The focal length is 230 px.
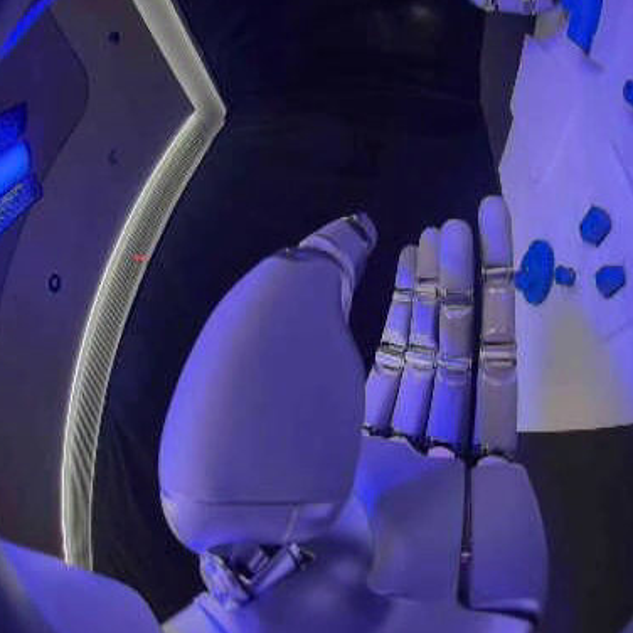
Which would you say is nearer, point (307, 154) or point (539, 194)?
point (539, 194)

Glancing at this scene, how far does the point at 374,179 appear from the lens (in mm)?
731

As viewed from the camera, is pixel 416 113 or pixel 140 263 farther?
pixel 140 263

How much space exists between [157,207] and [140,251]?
26.5 cm

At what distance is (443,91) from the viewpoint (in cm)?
67.9

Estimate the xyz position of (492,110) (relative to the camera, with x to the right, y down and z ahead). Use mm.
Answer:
(320, -308, 273)

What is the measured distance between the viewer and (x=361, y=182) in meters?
0.75

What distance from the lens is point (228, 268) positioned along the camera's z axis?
954mm

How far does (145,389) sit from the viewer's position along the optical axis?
1.11m

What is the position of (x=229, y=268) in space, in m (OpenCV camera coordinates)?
(-0.376, -0.161, 0.948)

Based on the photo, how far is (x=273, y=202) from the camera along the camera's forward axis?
3.017 ft

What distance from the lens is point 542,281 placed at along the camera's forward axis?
0.15 metres

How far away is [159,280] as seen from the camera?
4.058ft

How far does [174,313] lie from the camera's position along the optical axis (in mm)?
1090

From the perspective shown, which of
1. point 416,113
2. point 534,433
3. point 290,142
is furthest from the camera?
point 290,142

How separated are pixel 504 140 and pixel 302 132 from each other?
939 mm

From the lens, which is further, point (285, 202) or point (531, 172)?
point (285, 202)

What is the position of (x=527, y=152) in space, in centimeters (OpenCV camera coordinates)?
(25.7, -16.2, 17.4)

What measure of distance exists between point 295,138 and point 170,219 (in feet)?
3.22

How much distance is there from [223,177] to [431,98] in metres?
1.11

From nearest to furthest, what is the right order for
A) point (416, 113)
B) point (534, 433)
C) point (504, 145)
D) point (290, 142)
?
point (534, 433)
point (504, 145)
point (416, 113)
point (290, 142)

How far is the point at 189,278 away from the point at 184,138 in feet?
3.07

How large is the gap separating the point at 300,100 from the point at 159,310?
1.23 m
